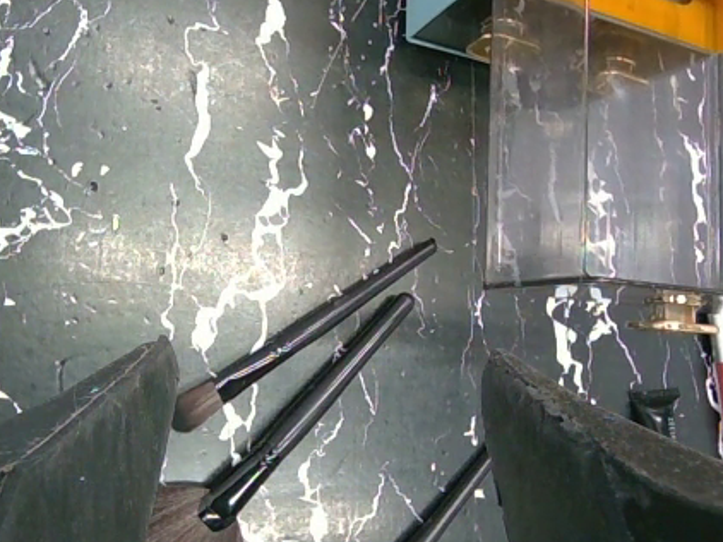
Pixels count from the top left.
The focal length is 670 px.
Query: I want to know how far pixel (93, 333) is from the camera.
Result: Pixel (93, 333) sits about 289 mm away.
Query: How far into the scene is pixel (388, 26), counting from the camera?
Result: Somewhere near 378 mm.
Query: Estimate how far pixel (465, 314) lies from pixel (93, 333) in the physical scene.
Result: My estimate is 197 mm.
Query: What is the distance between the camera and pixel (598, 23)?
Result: Approximately 355 mm.
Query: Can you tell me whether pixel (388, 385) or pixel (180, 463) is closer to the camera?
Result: The closer one is pixel (180, 463).
